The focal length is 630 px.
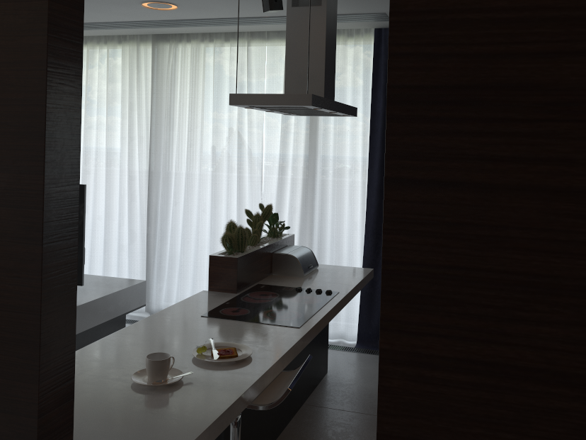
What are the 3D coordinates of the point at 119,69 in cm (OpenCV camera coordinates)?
(-162, -140, 576)

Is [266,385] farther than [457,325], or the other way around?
[266,385]

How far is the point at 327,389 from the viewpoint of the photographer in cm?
427

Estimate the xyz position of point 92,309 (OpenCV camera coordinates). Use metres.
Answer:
(-1.37, 0.61, 4.40)

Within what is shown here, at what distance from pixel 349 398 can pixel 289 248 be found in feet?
3.38

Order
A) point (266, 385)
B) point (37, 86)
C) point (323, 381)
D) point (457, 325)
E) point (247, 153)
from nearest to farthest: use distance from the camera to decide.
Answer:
point (457, 325), point (37, 86), point (266, 385), point (323, 381), point (247, 153)

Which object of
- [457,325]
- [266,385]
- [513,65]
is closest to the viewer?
[513,65]

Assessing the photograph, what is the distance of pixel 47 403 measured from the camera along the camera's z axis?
4.21ft

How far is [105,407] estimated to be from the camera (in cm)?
207

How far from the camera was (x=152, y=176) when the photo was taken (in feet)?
18.6

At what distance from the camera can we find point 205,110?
5456 millimetres

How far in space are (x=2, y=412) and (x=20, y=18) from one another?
2.53ft

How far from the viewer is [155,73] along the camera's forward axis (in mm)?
5571

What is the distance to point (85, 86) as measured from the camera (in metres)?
5.80

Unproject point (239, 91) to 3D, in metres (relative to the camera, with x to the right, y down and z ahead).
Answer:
(-0.46, -1.10, 5.28)

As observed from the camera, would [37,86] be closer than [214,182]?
Yes

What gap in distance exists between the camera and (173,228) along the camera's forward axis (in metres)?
5.65

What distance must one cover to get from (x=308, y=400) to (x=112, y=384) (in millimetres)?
2047

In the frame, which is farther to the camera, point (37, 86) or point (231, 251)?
point (231, 251)

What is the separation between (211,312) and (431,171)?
2.36 m

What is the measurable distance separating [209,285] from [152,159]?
2.35 metres

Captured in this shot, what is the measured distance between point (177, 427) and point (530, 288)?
1.31m

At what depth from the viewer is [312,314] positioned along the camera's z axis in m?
3.18
